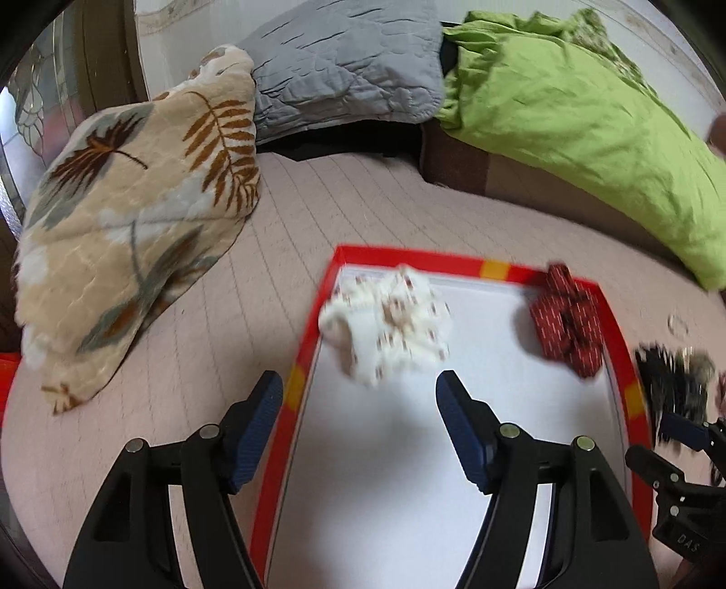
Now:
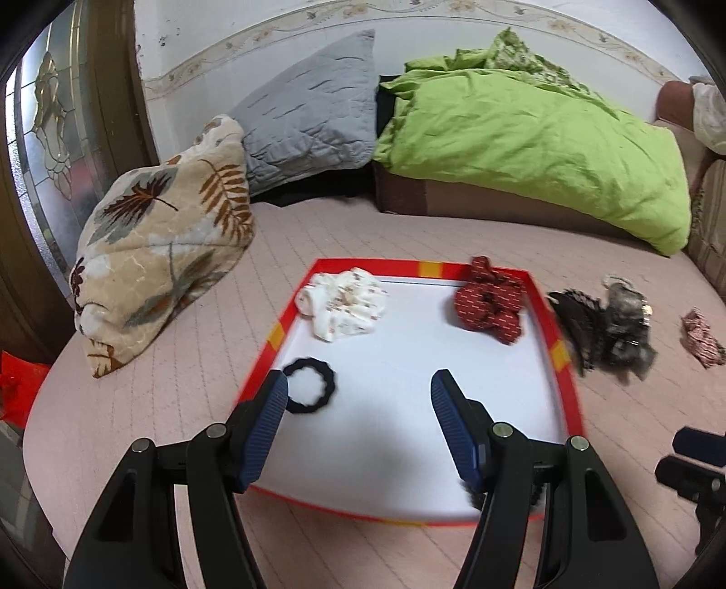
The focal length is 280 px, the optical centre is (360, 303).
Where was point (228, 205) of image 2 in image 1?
[225, 158]
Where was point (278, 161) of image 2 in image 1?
[300, 101]
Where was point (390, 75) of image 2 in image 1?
[446, 21]
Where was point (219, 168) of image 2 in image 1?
[216, 104]
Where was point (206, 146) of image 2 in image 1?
[202, 79]
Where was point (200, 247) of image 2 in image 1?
[180, 225]
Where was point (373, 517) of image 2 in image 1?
out of view
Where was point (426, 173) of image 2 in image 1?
[504, 147]
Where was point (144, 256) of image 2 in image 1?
[94, 247]
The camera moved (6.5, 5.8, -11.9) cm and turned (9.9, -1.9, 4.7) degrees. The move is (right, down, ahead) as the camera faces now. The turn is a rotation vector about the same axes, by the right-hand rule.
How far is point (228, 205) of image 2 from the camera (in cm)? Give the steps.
Same point in image 1: (225, 158)
Lens distortion: too large to triangulate
Depth by eye ≈ 38.4 cm
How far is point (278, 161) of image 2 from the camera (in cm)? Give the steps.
Same point in image 1: (300, 101)
Lens distortion: too large to triangulate
Depth by eye ≈ 47.7 cm
